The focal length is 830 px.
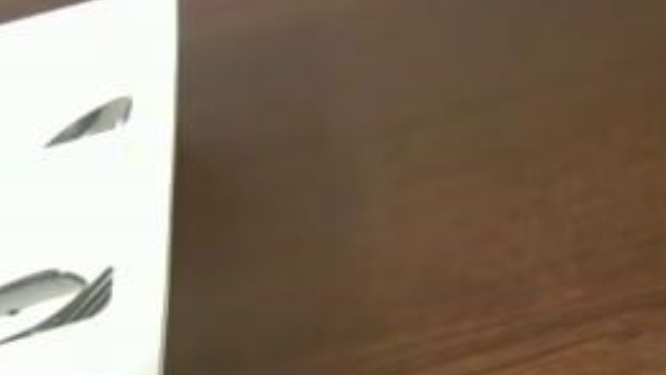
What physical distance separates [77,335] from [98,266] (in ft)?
0.116

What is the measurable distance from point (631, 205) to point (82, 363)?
21.0 cm

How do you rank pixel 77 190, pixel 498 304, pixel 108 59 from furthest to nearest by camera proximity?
pixel 108 59
pixel 77 190
pixel 498 304

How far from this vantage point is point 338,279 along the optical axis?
32.0cm

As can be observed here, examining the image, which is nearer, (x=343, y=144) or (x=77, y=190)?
(x=77, y=190)

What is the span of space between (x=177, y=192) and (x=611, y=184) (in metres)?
0.192

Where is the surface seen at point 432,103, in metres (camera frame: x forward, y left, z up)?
(0.391, -0.048, 0.039)

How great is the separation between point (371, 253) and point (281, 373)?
60 mm

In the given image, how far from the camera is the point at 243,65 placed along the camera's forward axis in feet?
1.519

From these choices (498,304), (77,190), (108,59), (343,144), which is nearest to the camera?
(498,304)

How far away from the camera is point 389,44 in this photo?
43.9cm

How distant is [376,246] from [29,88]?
0.207 m

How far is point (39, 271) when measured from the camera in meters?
0.371

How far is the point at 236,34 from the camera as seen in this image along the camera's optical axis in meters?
0.490

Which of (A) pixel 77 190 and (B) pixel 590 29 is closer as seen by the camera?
(A) pixel 77 190

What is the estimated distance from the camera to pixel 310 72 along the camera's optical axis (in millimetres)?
439

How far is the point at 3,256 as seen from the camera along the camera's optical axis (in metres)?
0.371

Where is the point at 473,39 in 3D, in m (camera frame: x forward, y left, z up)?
(0.423, -0.072, 0.075)

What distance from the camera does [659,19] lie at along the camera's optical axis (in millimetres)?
393

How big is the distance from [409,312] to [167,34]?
177mm

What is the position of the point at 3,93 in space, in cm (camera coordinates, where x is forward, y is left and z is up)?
(44.2, 15.2, 4.4)

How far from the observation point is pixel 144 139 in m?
0.331

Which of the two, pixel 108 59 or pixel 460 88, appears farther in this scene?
pixel 108 59
